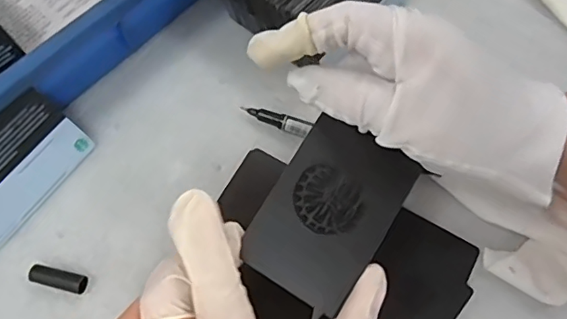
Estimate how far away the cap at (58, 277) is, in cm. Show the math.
Edge pixels: (28, 271), (87, 286)
Actual size ≈ 3.3 cm
Size in pixels = √((87 − 28)² + (286 − 271)²) = 61 px
Focal length ≈ 520 px
Distance = focal length × actual size ÷ size in pixels = 520 × 3.3 ÷ 61 = 28.1 cm
